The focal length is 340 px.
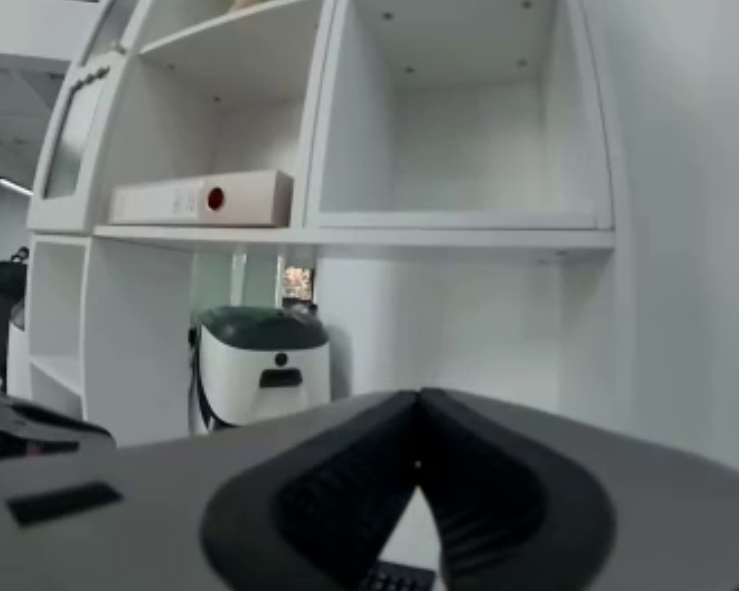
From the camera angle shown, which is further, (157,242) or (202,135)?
(202,135)

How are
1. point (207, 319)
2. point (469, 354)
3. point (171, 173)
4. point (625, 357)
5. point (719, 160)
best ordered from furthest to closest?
point (207, 319) > point (469, 354) > point (171, 173) > point (719, 160) > point (625, 357)

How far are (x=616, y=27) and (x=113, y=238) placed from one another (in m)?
0.902

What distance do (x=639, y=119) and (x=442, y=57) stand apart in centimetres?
32.5

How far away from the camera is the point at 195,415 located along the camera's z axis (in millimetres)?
1347

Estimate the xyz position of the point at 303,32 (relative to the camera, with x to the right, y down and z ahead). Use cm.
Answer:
(-11.0, -37.1, 39.5)

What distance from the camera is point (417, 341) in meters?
0.981

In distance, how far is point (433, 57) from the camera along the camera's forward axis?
42.4 cm

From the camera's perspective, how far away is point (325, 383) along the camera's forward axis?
1454 millimetres

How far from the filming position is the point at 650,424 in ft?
1.206

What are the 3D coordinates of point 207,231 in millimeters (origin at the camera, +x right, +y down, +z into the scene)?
(-187, -66, 370)

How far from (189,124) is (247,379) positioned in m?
0.937

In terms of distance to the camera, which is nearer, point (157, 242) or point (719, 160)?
point (719, 160)

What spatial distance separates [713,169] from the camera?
10.56 inches

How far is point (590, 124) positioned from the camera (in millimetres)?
226

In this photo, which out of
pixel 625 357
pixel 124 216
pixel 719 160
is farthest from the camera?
pixel 124 216

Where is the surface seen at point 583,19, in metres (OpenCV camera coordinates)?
(0.206, -0.264, 0.215)

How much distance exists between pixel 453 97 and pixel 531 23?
0.643 feet

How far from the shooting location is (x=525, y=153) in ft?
1.526

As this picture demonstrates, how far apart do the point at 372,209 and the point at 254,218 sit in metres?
0.177

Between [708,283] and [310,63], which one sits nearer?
[708,283]

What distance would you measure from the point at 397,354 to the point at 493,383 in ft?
1.492

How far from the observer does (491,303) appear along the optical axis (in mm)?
703
